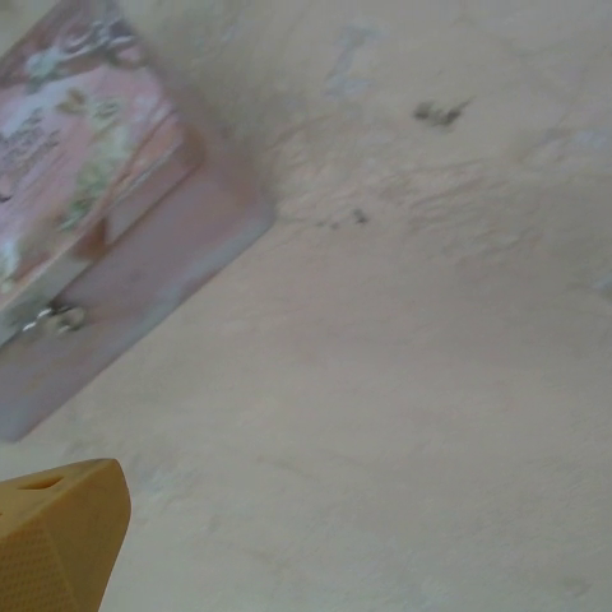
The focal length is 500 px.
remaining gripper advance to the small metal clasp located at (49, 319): 158 millimeters
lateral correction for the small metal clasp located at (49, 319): 173 millimeters left
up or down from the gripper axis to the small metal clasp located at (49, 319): down
